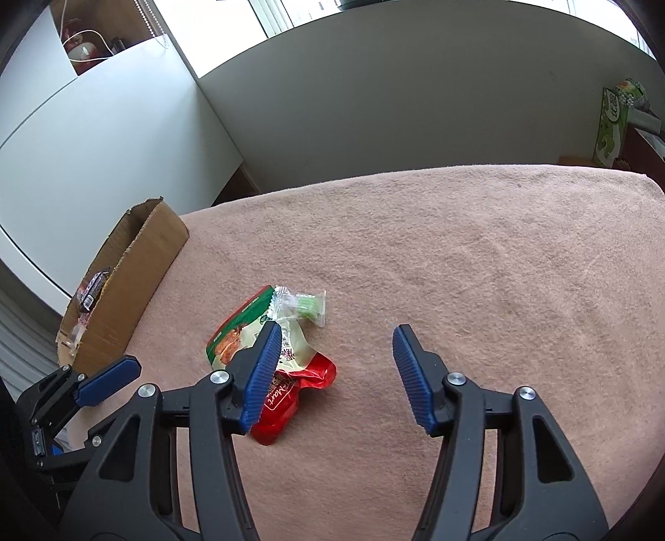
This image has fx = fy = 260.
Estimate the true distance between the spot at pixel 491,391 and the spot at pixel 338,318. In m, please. Roughly 0.103 m.
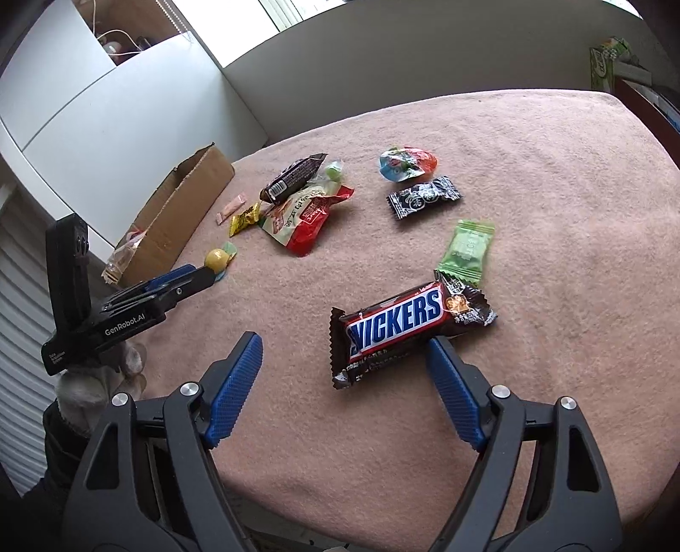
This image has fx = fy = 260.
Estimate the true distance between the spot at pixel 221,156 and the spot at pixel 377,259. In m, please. Roughly 0.319 m.
